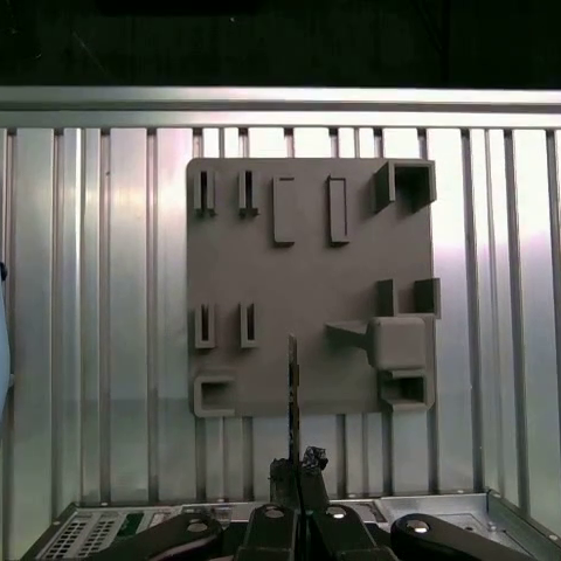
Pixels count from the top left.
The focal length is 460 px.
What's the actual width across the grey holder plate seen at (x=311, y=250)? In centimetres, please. About 19.9 centimetres
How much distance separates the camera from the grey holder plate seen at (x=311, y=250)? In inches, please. About 15.4 inches
